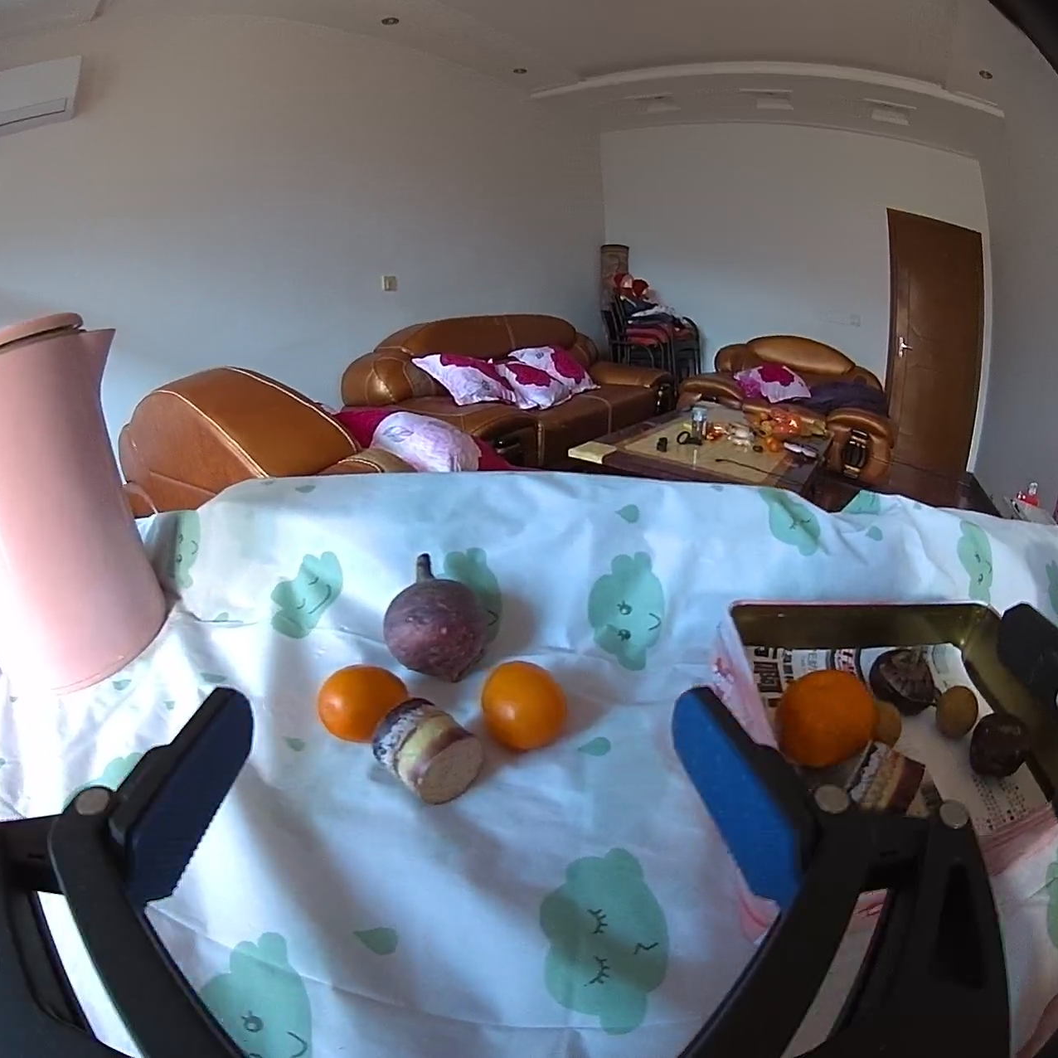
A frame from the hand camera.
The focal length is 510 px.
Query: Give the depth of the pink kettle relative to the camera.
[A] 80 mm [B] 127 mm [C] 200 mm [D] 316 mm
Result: C
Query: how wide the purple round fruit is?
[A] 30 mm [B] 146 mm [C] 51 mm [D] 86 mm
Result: C
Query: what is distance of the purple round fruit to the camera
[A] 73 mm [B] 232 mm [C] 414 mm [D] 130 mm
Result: B
